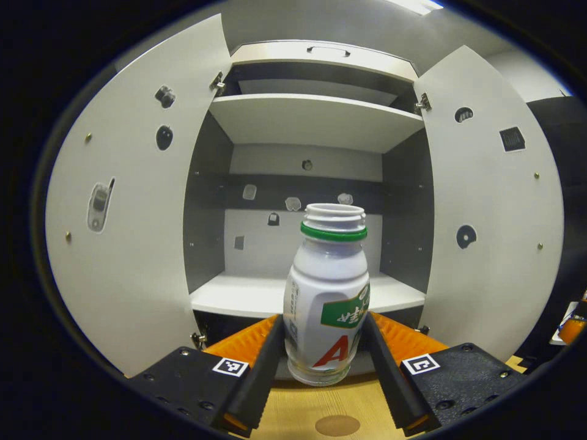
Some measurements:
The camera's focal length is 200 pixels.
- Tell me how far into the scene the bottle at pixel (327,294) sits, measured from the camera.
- 88 millimeters
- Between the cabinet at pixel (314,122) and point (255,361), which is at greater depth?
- The cabinet at pixel (314,122)
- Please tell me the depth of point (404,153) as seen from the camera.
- 440 millimeters
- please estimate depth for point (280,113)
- 386 millimeters
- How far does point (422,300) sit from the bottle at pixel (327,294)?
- 348 millimeters
